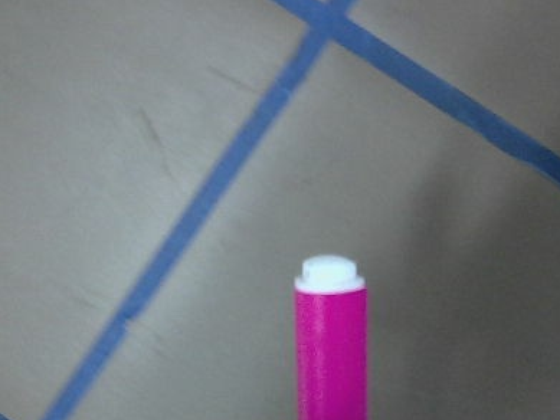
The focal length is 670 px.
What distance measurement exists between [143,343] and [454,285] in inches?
5.55

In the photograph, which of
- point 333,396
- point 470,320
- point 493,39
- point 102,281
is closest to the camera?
point 333,396

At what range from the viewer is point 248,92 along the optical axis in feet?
0.909

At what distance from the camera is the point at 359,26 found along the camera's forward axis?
266 mm

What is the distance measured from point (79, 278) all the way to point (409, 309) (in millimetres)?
148

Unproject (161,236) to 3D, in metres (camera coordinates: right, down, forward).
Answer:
(-0.052, 0.012, 0.294)

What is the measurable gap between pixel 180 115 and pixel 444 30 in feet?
0.367

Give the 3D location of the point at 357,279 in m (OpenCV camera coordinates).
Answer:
(0.017, 0.015, 0.143)

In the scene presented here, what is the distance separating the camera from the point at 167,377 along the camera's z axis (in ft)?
1.001

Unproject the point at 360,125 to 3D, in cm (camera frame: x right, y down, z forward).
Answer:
(3.3, -3.4, 27.3)

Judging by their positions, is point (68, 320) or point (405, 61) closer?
point (405, 61)

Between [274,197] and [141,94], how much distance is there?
71 millimetres

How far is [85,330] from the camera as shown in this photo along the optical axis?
30.7cm

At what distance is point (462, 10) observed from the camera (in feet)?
0.854

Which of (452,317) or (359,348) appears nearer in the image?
(359,348)

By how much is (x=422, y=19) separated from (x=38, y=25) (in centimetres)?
15.9

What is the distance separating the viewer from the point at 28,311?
0.309 meters

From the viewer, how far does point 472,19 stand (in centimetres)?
26.0

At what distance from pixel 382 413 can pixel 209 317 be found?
3.46 inches

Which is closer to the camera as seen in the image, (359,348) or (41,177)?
(359,348)

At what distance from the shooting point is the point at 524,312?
277 mm

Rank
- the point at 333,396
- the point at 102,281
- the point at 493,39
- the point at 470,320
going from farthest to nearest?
the point at 102,281 → the point at 470,320 → the point at 493,39 → the point at 333,396

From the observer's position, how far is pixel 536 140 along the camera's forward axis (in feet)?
0.869
